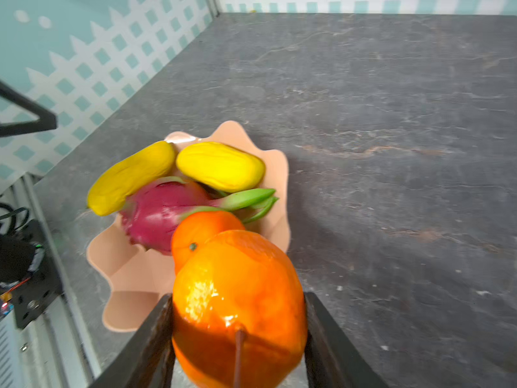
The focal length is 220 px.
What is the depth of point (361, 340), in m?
0.196
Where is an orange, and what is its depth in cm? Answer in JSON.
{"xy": [237, 286], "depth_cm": 8.3}
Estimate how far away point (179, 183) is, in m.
0.253
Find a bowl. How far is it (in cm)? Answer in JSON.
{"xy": [136, 270], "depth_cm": 26.9}
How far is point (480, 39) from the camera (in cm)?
32.0
